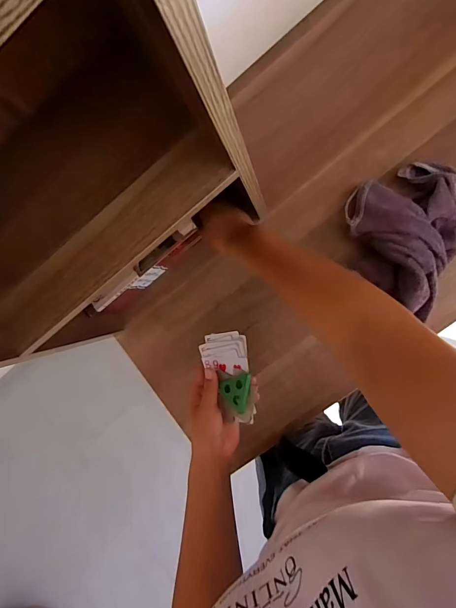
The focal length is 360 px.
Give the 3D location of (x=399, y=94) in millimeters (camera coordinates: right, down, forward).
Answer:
(243, -296, 513)

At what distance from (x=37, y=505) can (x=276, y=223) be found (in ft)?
5.821

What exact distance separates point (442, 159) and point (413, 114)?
0.078 metres

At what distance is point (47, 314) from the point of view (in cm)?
37.2

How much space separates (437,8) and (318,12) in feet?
0.527

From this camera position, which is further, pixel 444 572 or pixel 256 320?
pixel 256 320

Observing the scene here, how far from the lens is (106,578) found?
1632 millimetres

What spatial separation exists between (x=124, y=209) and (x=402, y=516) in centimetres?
33.6

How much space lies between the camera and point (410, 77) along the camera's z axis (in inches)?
20.10

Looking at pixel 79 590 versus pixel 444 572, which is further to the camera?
pixel 79 590

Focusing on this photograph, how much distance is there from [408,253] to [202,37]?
37.8 cm

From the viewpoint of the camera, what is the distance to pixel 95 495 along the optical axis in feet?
5.617

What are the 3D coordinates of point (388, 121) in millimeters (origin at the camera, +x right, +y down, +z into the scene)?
(229, -261, 518)

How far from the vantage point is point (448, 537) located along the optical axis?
207 millimetres

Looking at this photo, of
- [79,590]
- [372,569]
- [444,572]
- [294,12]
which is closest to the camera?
[444,572]

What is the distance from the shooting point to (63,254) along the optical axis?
1.197 ft

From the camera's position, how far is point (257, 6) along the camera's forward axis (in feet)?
2.213

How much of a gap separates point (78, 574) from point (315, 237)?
1.853m

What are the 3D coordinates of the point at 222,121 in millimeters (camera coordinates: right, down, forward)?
(-4, -121, 240)

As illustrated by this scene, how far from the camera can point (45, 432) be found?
169.8cm

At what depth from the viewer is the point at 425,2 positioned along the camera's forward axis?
1.649 feet

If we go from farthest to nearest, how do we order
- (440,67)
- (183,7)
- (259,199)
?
(440,67), (259,199), (183,7)
